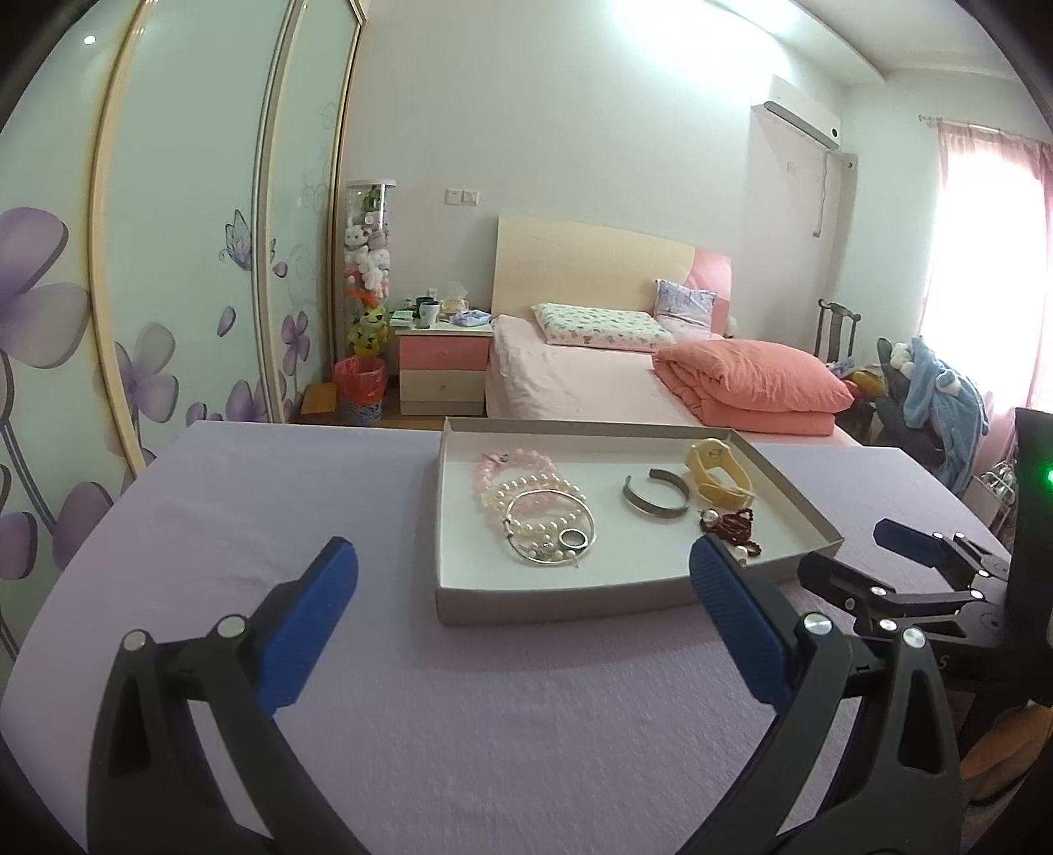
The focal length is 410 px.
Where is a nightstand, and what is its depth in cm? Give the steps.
Position in the image: (444, 360)
Endpoints: (441, 414), (442, 321)
Apparent size = √((442 − 441)² + (414 − 321)²) = 93 px
Physical size ≈ 46.9 cm
Distance = focal length × physical size ÷ apparent size = 410 × 46.9 ÷ 93 = 206.8 cm
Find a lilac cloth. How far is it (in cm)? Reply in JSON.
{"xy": [586, 734], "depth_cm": 16.1}
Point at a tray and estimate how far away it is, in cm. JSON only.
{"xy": [634, 568], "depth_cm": 27.4}
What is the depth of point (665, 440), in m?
0.425
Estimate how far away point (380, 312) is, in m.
1.905
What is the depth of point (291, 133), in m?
1.045
